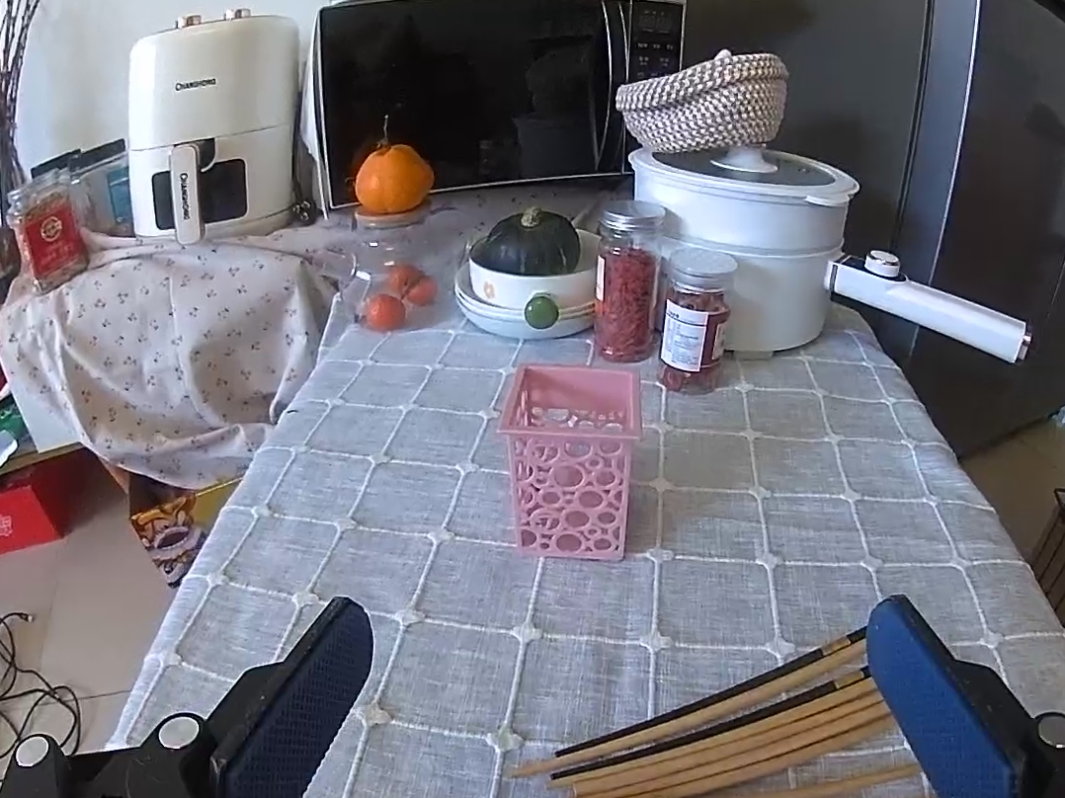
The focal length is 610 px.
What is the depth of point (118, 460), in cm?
61.0
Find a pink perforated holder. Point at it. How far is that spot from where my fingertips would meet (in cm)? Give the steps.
Where the fingertips would meet: at (621, 595), depth ≈ 13.1 cm
Pink perforated holder: at (576, 447), depth ≈ 33.6 cm
Ahead = object depth - fingertip depth = 33.6 - 13.1 = 20.5 cm
Right of the fingertips ≈ -2.5 cm
Down from the fingertips ≈ -2.9 cm
Straight-line distance = √(ahead² + right² + down²) = √(20.5² + (-2.5)² + (-2.9)²) = 20.9 cm
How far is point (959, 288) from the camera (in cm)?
68.4
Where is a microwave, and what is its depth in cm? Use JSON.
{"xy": [500, 82], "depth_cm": 61.9}
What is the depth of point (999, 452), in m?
1.02
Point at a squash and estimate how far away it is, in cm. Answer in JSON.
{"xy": [532, 243], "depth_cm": 58.8}
